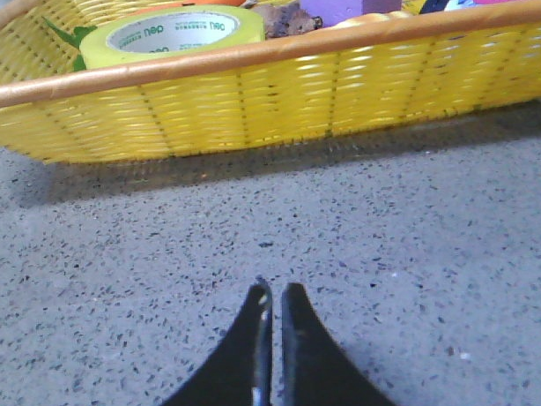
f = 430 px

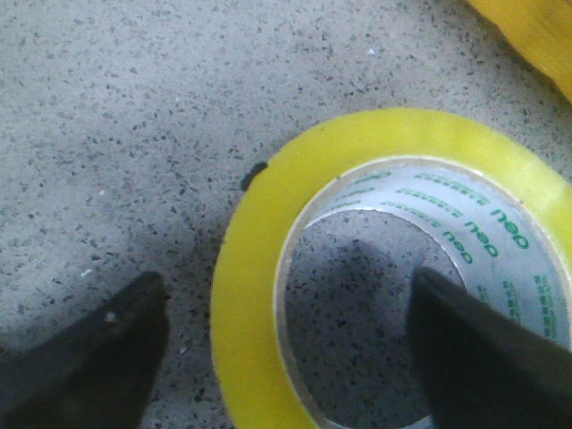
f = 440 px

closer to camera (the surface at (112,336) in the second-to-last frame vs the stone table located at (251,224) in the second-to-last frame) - the surface at (112,336) in the second-to-last frame
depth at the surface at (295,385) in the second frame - 101 mm
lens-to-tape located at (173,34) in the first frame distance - 303 mm
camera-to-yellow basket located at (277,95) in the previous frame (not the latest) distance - 210 mm
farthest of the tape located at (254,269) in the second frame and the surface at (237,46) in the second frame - the surface at (237,46) in the second frame
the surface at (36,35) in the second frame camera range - 162 mm
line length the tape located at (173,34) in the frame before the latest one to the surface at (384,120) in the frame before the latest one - 163 mm
